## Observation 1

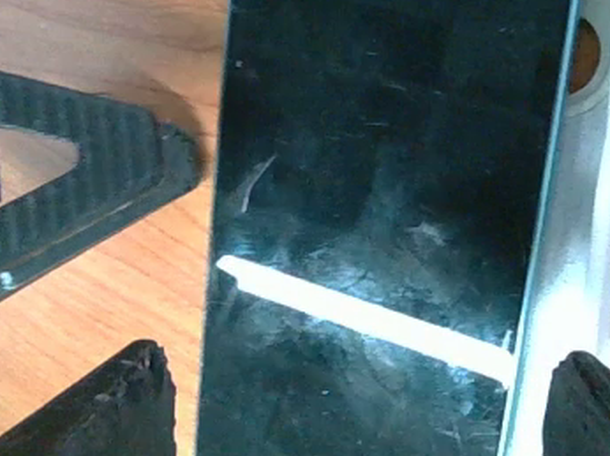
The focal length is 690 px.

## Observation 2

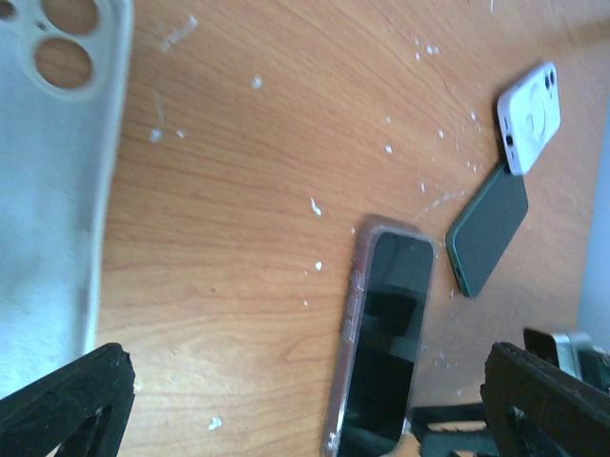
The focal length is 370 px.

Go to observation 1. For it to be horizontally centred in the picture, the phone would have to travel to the left.
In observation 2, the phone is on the right.
